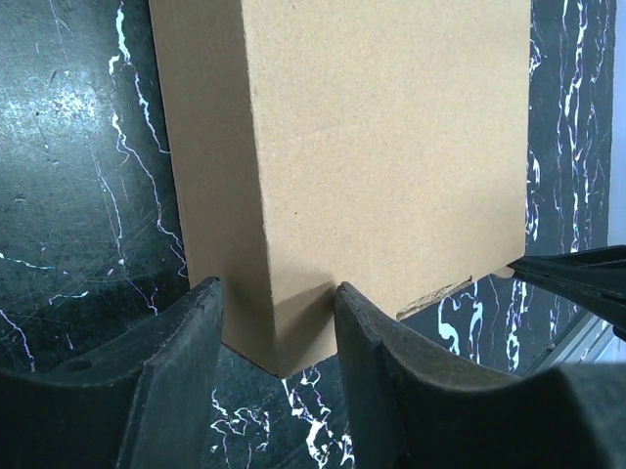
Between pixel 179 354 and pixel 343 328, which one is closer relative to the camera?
pixel 179 354

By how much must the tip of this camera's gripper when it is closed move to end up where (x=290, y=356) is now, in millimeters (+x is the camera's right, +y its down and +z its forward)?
(5, 22, -8)

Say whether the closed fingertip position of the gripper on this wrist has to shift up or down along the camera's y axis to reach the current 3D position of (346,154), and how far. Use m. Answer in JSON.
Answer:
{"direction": "up", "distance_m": 0.047}

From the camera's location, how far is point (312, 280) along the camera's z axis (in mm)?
144

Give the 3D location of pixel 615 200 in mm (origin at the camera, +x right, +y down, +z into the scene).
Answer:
(393, -44, 574)

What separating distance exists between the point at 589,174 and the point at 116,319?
20.90 inches

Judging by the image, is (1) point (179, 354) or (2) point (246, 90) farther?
(2) point (246, 90)

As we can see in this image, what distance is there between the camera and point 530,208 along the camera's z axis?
0.404 m

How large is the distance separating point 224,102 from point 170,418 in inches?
3.65

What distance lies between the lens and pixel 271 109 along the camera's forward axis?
0.125 meters

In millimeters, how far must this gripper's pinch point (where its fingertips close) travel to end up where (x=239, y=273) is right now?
14

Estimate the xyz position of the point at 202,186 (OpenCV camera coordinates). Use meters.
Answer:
(-0.040, -0.017, 0.150)

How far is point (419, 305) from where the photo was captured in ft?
0.612

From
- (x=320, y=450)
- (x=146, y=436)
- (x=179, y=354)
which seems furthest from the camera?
(x=320, y=450)

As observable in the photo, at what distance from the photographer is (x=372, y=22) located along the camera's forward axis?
0.149 meters

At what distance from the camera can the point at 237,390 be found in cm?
20.1

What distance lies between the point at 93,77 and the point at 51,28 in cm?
1.9

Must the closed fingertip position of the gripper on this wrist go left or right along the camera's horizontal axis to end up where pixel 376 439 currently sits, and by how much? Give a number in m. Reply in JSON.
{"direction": "right", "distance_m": 0.025}

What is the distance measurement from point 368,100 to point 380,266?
6.2 centimetres

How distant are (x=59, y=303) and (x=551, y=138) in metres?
0.436

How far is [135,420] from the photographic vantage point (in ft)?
0.195

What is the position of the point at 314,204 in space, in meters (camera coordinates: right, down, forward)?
(0.000, -0.010, 0.140)

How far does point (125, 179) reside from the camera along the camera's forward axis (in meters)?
0.155

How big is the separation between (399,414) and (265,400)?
0.163 metres

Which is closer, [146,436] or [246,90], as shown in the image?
[146,436]

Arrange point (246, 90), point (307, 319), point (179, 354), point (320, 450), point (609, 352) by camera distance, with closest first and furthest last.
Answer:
point (179, 354) < point (246, 90) < point (307, 319) < point (320, 450) < point (609, 352)

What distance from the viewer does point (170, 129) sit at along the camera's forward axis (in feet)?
0.516
